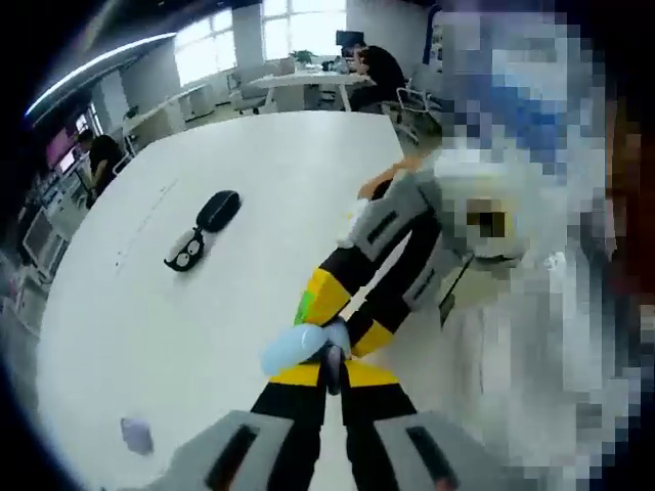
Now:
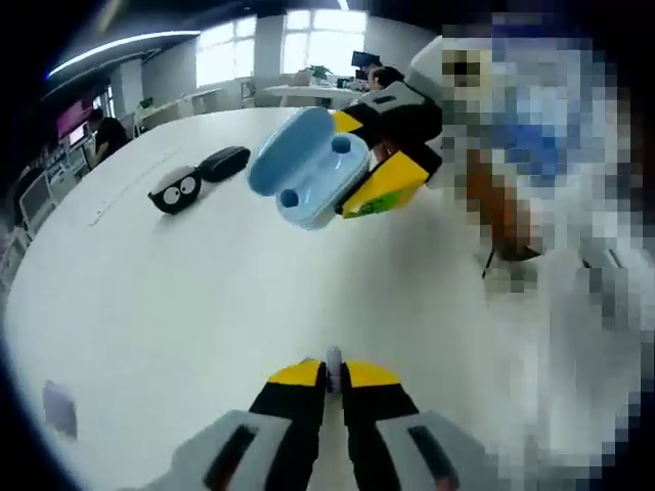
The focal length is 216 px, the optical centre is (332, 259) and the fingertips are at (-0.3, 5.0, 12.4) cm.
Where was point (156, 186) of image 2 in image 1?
[169, 254]
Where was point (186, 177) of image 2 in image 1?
[191, 241]
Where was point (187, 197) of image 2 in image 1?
[195, 256]
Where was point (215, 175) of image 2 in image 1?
[213, 226]
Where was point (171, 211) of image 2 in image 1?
[184, 270]
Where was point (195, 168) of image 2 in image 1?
[196, 228]
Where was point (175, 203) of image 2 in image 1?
[186, 264]
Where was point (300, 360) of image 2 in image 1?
[302, 361]
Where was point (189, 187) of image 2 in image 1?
[195, 249]
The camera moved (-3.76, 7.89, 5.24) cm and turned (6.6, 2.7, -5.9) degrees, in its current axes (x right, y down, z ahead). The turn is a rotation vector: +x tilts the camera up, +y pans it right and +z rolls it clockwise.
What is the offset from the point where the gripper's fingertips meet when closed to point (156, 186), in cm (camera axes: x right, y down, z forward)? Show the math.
Same point in image 1: (169, 254)
Lens distortion: too large to triangulate
Depth by eye ≈ 17.5 cm
Right of the camera ≈ -20.2 cm
Down from the camera ≈ -8.3 cm
From the fingertips = (right, down, depth) - fingertips = (-20.2, -8.3, 17.5) - (-0.3, 5.0, 12.4) = (-19.9, -13.3, 5.1) cm
If I closed now, would that point be between the fingertips? no
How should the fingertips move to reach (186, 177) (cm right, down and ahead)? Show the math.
Same point in image 1: (191, 241)
Lens distortion: too large to triangulate
Depth by eye ≈ 19.8 cm
Right of the camera ≈ -17.1 cm
Down from the camera ≈ -9.6 cm
From the fingertips = (right, down, depth) - fingertips = (-17.1, -9.6, 19.8) - (-0.3, 5.0, 12.4) = (-16.8, -14.6, 7.4) cm
If I closed now, would that point be between the fingertips? no
